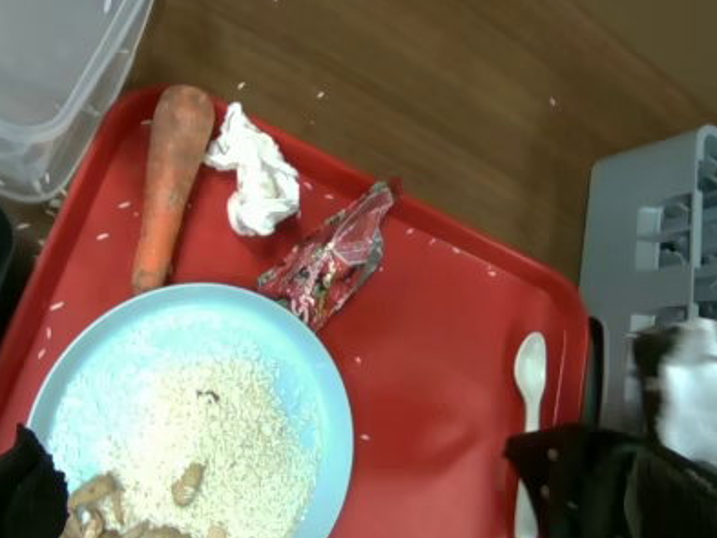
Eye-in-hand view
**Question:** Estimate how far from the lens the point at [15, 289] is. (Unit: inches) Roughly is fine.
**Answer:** I'd say 12 inches.

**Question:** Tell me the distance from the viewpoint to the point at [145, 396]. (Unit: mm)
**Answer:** Depth: 332 millimetres.

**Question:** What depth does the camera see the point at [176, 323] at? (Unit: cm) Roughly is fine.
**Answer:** Roughly 35 centimetres from the viewpoint.

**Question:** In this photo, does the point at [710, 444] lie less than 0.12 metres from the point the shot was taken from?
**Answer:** No

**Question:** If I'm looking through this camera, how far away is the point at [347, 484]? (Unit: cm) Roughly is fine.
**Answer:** 38 centimetres from the camera.

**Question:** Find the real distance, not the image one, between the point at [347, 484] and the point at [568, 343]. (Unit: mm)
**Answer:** They're about 229 millimetres apart.

